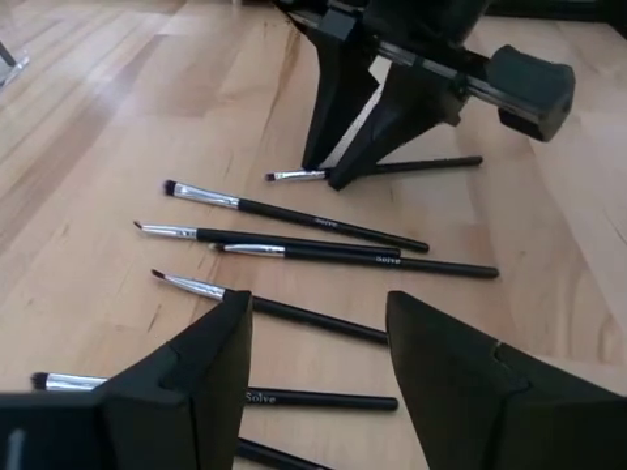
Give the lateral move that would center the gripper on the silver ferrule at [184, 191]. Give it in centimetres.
Left 6.6 cm.
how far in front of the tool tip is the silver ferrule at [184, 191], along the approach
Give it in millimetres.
About 139 mm.
